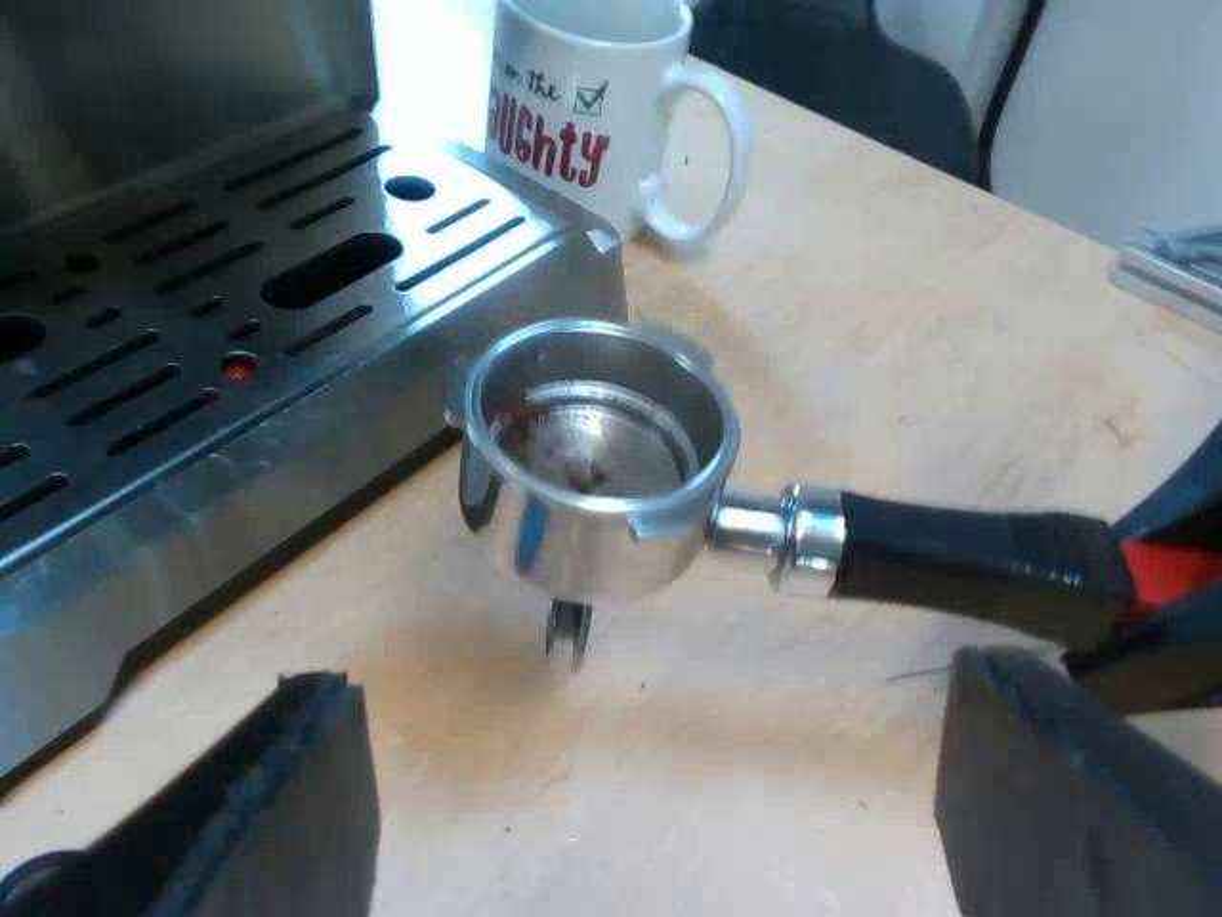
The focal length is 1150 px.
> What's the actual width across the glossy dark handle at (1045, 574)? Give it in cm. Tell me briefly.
Looks like 2.5 centimeters.
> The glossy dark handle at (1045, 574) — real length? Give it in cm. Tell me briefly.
Estimated 6.7 centimeters.
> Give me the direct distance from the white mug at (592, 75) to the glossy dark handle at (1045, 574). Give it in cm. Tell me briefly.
Straight line: 28.5 centimeters.
